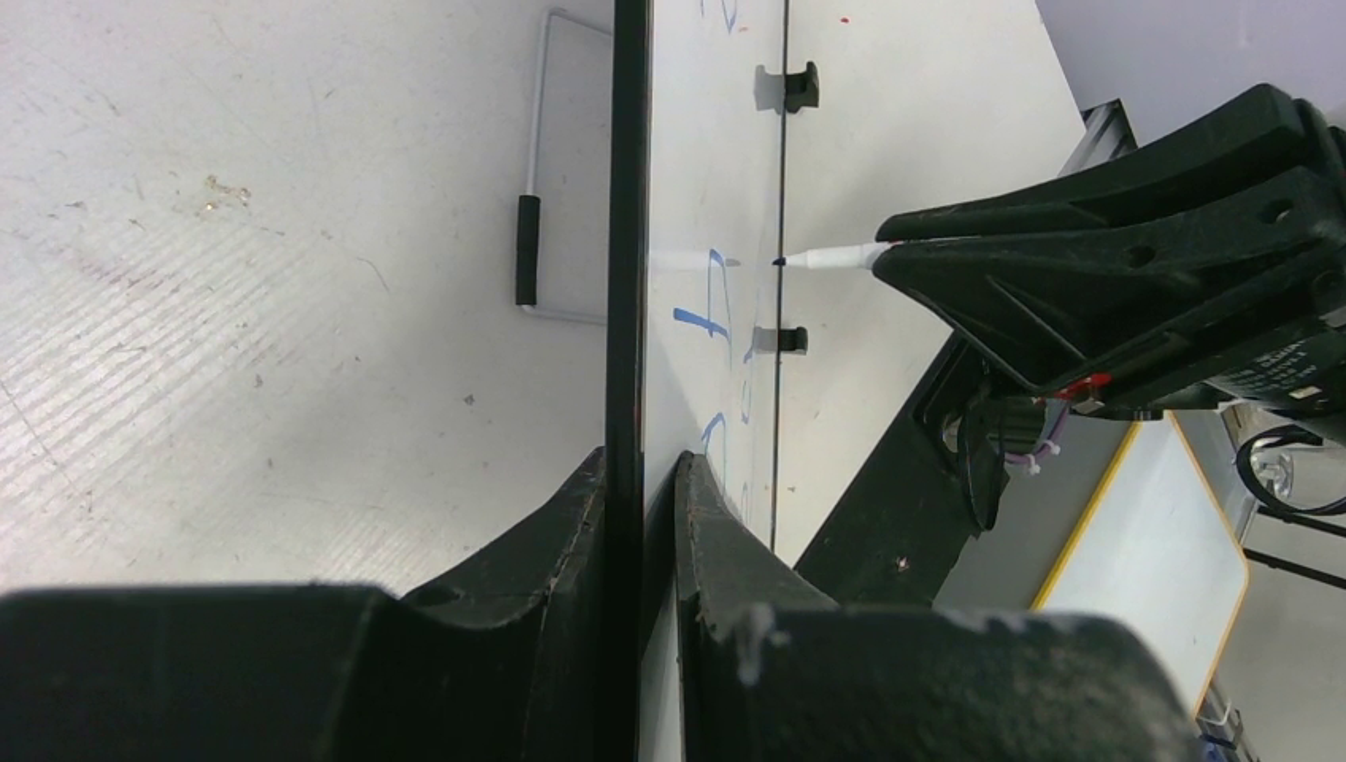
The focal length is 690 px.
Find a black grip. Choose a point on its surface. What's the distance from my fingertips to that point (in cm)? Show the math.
Where the fingertips would meet: at (645, 467), depth ~ 14.9 cm
Black grip: at (529, 246), depth ~ 33.3 cm
Ahead = object depth - fingertip depth = 33.3 - 14.9 = 18.4 cm
Right of the fingertips ~ -6.3 cm
Down from the fingertips ~ -8.6 cm
Distance = sqrt(ahead**2 + right**2 + down**2) = sqrt(18.4**2 + (-6.3)**2 + (-8.6)**2) = 21.3 cm
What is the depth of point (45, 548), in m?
0.239
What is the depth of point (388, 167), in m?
0.297
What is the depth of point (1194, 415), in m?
0.755
